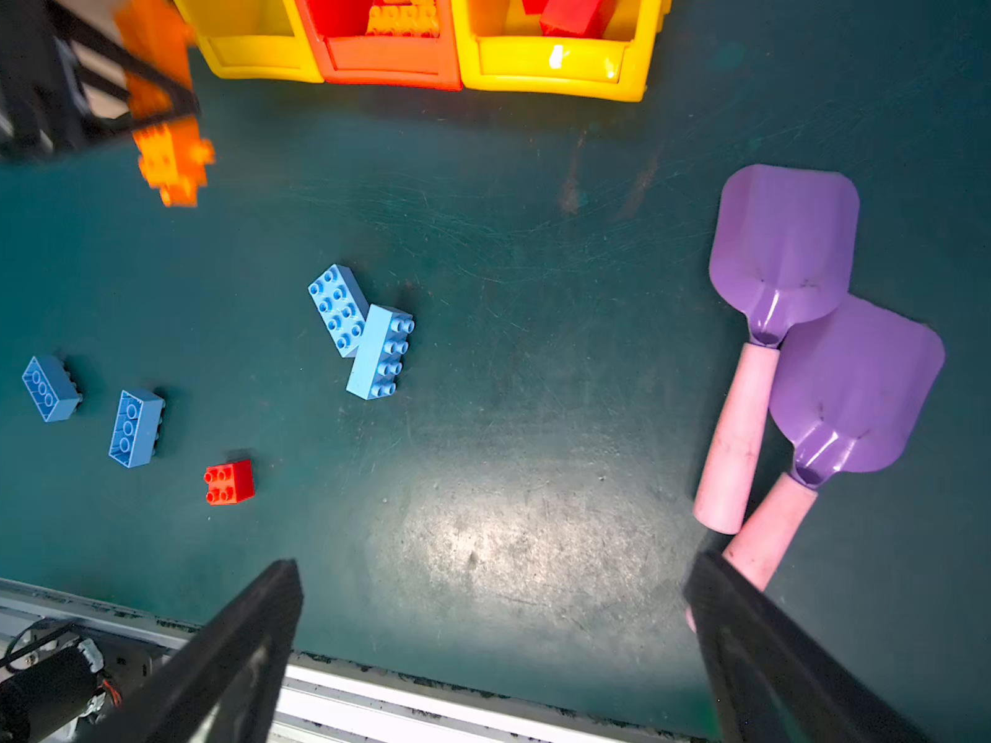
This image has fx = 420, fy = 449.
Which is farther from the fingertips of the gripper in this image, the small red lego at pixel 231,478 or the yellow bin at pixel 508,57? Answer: the small red lego
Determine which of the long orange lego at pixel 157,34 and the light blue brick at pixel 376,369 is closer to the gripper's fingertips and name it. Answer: the light blue brick
